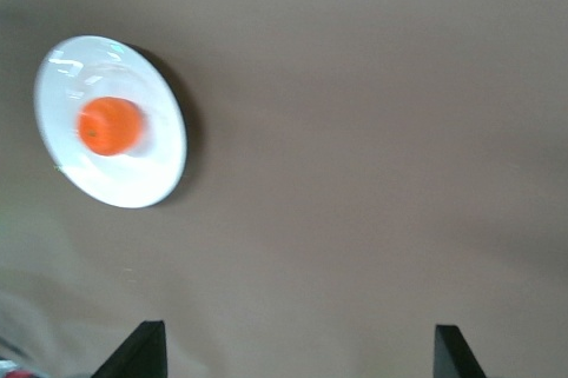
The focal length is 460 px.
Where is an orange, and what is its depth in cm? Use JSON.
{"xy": [110, 123], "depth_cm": 54.6}
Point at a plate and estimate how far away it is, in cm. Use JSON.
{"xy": [88, 67], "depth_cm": 57.0}
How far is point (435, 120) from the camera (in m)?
0.490
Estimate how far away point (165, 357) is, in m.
0.154
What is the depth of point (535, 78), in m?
0.447
